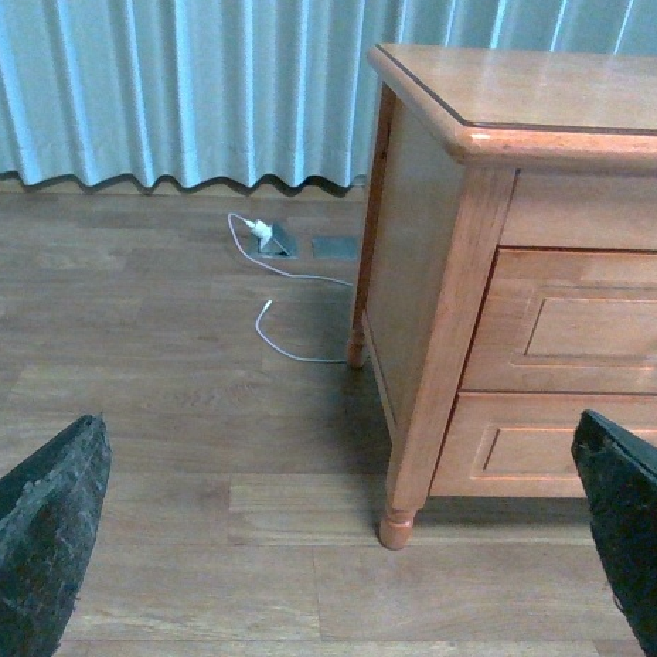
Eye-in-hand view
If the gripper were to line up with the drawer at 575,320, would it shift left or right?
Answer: right
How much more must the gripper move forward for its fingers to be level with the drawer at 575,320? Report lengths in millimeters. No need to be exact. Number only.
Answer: 338
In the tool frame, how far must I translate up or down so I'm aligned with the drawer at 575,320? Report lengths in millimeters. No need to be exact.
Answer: 166 down
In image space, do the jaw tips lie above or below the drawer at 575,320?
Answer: below
